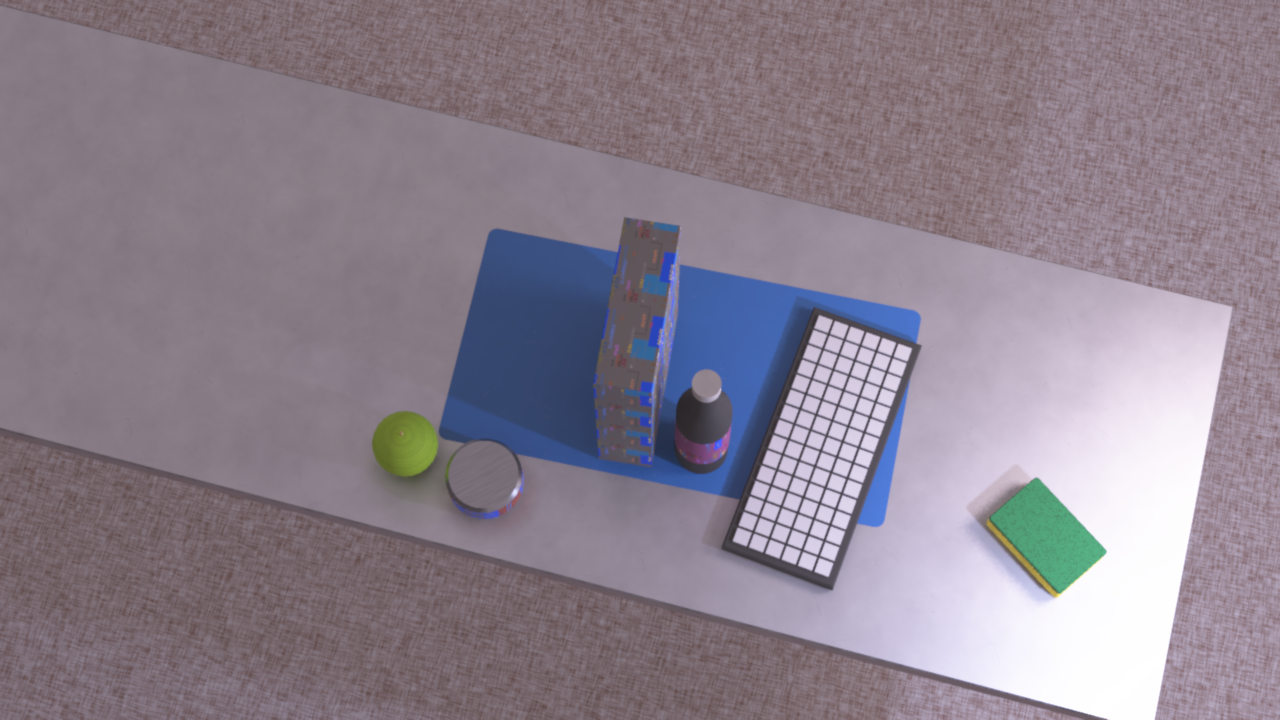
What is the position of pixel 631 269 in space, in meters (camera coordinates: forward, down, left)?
(2.193, -0.092, 0.009)

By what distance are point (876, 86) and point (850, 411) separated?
4.096 feet

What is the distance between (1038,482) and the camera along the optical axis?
2.371 meters

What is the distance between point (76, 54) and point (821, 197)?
1.325m

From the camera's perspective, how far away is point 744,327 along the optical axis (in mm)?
2458

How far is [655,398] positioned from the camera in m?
2.244

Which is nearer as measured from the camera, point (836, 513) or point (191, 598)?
point (836, 513)

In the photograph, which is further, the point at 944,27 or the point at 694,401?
the point at 944,27

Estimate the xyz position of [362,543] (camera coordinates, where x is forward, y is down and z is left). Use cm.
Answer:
(329.0, 28.0, 42.4)

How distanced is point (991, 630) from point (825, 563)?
194mm

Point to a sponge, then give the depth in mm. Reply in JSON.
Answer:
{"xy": [1046, 537], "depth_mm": 2351}

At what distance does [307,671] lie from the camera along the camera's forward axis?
3.226 m

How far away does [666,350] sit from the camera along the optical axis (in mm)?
2322

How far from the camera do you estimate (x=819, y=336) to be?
95.93 inches

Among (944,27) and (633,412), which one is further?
(944,27)

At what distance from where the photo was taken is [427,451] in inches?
92.82

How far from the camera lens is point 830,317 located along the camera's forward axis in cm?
244.7

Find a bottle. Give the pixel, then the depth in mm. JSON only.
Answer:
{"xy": [703, 424], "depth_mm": 2253}

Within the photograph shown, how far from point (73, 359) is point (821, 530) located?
0.868m
